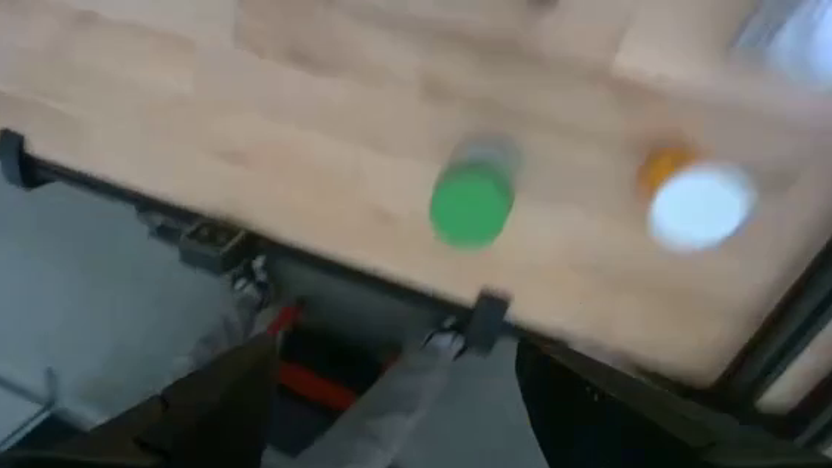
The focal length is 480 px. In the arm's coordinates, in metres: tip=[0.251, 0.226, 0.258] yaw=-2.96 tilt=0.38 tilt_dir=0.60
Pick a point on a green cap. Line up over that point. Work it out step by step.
Green cap: pixel (471, 204)
Where the gripper would land: (507, 119)
Offset right in the image ≈ -0.009 m
Offset up in the image ≈ -0.030 m
Image right, in the arm's axes = (cos(yaw), sin(yaw)) = (cos(-2.96), sin(-2.96)) = (-0.984, -0.181)
Image up, in the arm's axes = (-sin(yaw), cos(yaw)) = (0.181, -0.984)
Move = offset right · image right + offset up · image up = -0.009 · (-0.984, -0.181) + (-0.030) · (0.181, -0.984) = (0.003, 0.031) m
Goal = tip + move = (0.251, 0.226) + (0.003, 0.031) = (0.254, 0.257) m
Length of the move = √(0.003² + 0.031²) = 0.031 m
Lined up to begin with (within 0.02 m)? 0.031 ≥ 0.02, so no
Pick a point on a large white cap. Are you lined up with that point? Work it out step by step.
Large white cap: pixel (704, 201)
Where the gripper would land: (507, 119)
Offset right in the image ≈ 0.112 m
Offset up in the image ≈ -0.022 m
Image right, in the arm's axes = (cos(yaw), sin(yaw)) = (cos(-2.96), sin(-2.96)) = (-0.984, -0.181)
Image up, in the arm's axes = (-sin(yaw), cos(yaw)) = (0.181, -0.984)
Move = offset right · image right + offset up · image up = 0.112 · (-0.984, -0.181) + (-0.022) · (0.181, -0.984) = (-0.114, 0.001) m
Goal = tip + move = (0.251, 0.226) + (-0.114, 0.001) = (0.137, 0.227) m
Length of the move = √((-0.114)² + 0.001²) = 0.114 m
Lined up (within 0.02 m)? 0.114 ≥ 0.02, so no
